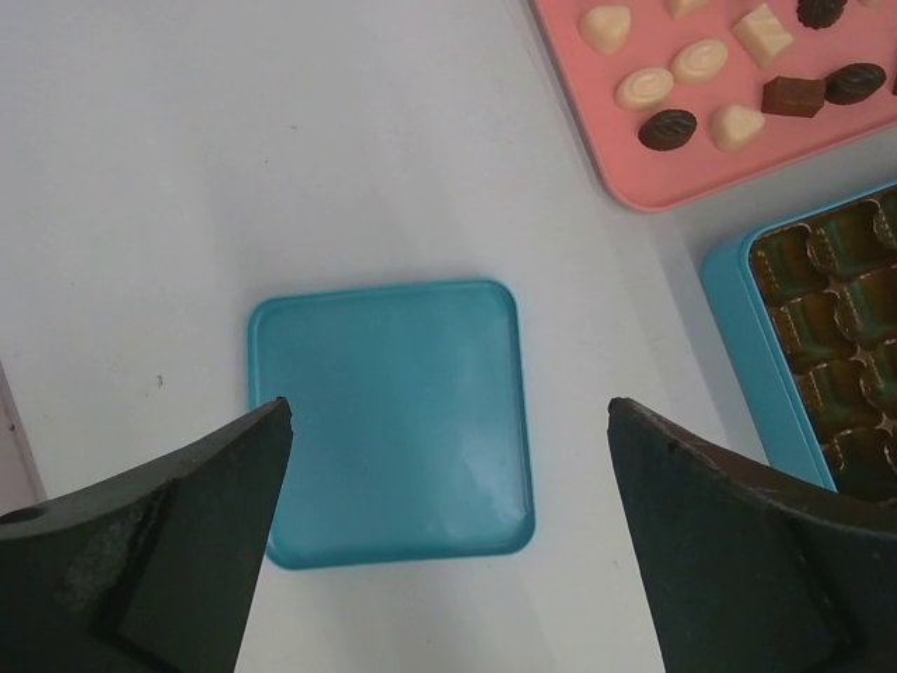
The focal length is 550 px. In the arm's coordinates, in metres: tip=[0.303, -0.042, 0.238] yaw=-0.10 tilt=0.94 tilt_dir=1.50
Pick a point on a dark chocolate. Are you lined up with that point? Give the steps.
Dark chocolate: at (855, 83)
Where the gripper would land if it went straight down: (466, 385)
Offset right in the picture: about 0.261 m
Offset up in the picture: about 0.197 m
Picture right, in the arm's axes = (cos(yaw), sin(yaw)) = (cos(-0.10), sin(-0.10)) = (0.995, -0.100)
Picture up, in the arm's axes = (-sin(yaw), cos(yaw)) = (0.100, 0.995)
Move = offset right * picture right + offset up * picture up = 0.261 * (0.995, -0.100) + 0.197 * (0.100, 0.995) = (0.279, 0.170) m
Goal = tip + move = (0.303, -0.042) + (0.279, 0.170) = (0.582, 0.128) m
Distance to move = sqrt(0.279^2 + 0.170^2) = 0.327 m
Lined up (within 0.02 m)? 0.327 >= 0.02, so no
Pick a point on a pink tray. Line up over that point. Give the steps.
Pink tray: at (652, 181)
Where the gripper would land if it went straight down: (466, 385)
Offset right in the picture: about 0.130 m
Offset up in the picture: about 0.138 m
Picture right, in the arm's axes = (cos(yaw), sin(yaw)) = (cos(-0.10), sin(-0.10)) = (0.995, -0.100)
Picture up, in the arm's axes = (-sin(yaw), cos(yaw)) = (0.100, 0.995)
Move = offset right * picture right + offset up * picture up = 0.130 * (0.995, -0.100) + 0.138 * (0.100, 0.995) = (0.143, 0.124) m
Goal = tip + move = (0.303, -0.042) + (0.143, 0.124) = (0.446, 0.082) m
Distance to move = sqrt(0.143^2 + 0.124^2) = 0.189 m
Lined up before the move (within 0.02 m)? 0.189 >= 0.02, so no
